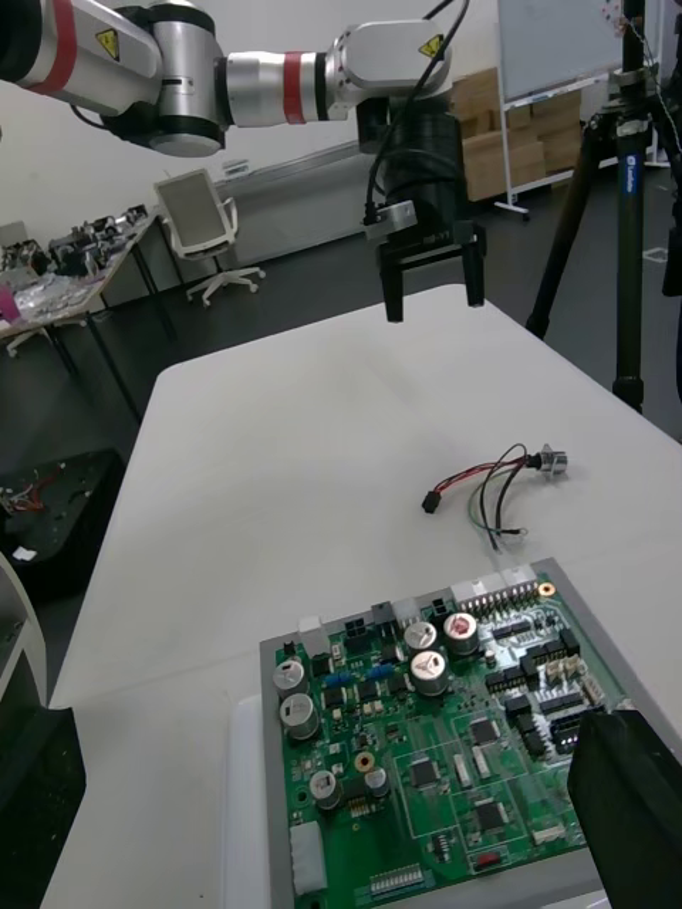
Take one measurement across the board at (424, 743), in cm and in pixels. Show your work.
Real size ≈ 17.1 cm
Edge pixels: (284, 778), (623, 695)
Apparent size = √((623 - 284)² + (778 - 695)²) = 349 px
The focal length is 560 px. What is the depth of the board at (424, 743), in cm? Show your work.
Depth = focal length · real size / apparent size = 560 · 17.1 / 349 = 27.4 cm
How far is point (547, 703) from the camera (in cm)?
27.3
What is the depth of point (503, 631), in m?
0.312
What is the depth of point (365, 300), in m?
3.565
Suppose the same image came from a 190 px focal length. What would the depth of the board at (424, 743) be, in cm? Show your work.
Depth = focal length · real size / apparent size = 190 · 17.1 / 349 = 9.3 cm
